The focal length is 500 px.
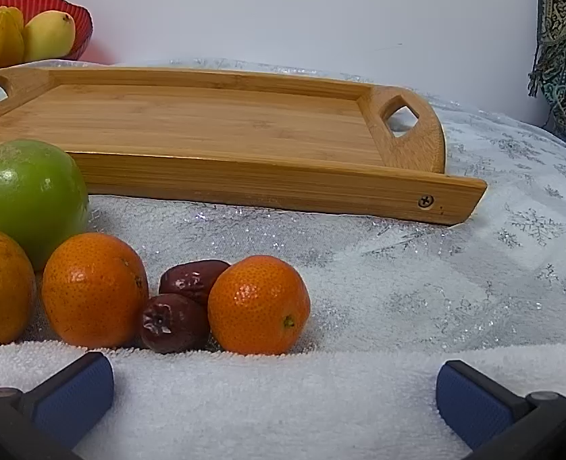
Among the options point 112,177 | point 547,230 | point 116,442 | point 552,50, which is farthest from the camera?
point 552,50

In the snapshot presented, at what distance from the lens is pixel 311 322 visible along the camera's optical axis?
19.0 centimetres

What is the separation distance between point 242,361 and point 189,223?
0.100 meters

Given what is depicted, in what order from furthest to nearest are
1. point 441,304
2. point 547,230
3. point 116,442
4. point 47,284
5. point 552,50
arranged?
1. point 552,50
2. point 547,230
3. point 441,304
4. point 47,284
5. point 116,442

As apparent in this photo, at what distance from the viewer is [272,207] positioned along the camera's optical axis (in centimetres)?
25.7

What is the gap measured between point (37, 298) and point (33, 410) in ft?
0.328

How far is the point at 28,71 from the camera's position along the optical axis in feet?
1.400

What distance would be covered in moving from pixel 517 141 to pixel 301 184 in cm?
31.9

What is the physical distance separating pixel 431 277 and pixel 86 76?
0.404 meters

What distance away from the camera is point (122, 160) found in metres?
0.244

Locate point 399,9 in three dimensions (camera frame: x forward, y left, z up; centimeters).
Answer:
(72.3, -18.4, 34.7)

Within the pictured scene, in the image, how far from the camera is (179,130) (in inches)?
13.46

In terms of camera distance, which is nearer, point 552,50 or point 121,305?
point 121,305

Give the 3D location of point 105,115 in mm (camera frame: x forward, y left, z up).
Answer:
(366, 137, 90)

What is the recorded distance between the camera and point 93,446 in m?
0.114

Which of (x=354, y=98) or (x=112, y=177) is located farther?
(x=354, y=98)

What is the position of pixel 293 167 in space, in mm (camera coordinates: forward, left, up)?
(243, -5, 31)

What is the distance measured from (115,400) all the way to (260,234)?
0.119 metres

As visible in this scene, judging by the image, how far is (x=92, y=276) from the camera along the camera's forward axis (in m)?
0.154

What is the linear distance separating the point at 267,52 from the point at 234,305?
678 millimetres

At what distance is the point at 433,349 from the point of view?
179mm

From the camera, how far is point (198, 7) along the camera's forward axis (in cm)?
73.6
